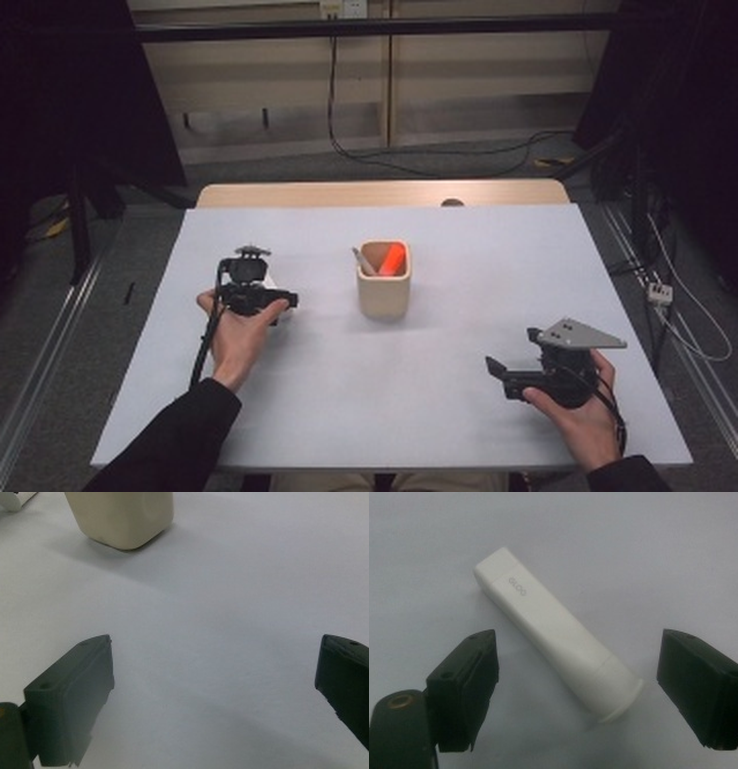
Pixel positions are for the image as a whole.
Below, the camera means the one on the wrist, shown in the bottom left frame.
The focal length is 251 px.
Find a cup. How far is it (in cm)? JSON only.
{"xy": [120, 515], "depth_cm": 20.9}
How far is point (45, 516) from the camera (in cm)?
29.9
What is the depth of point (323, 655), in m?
0.092
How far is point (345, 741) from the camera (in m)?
0.129
